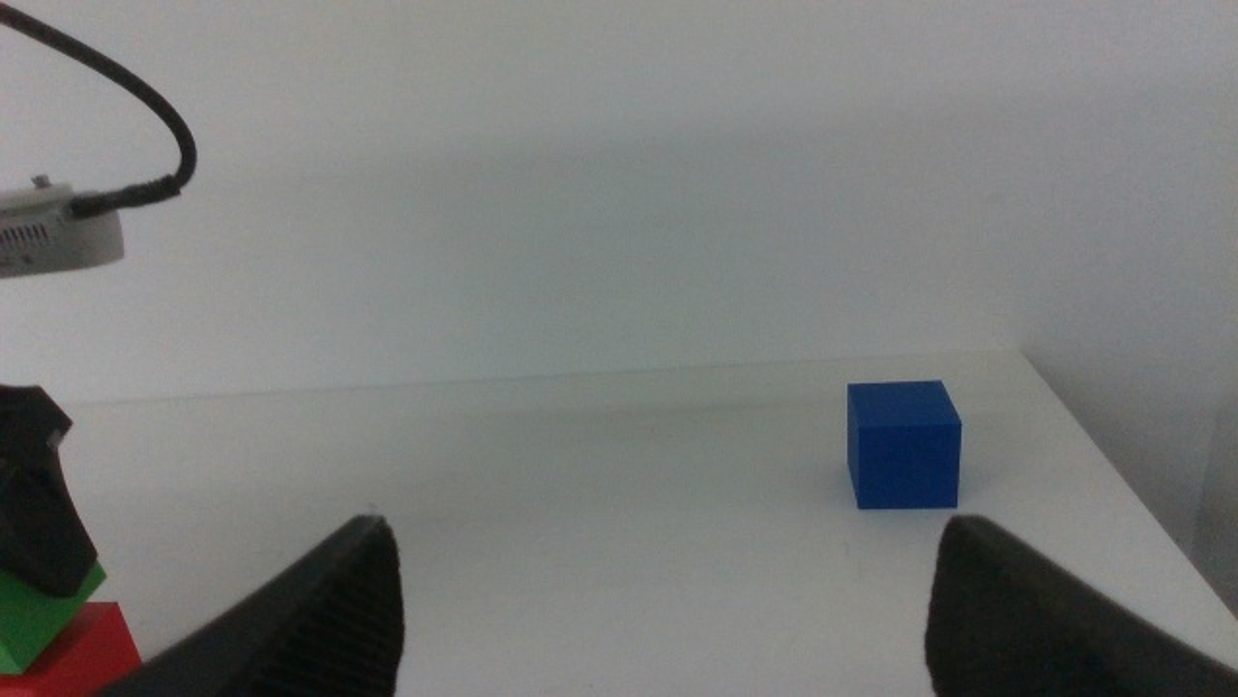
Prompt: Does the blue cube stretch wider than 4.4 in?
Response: No

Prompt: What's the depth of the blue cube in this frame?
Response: Roughly 17.5 in

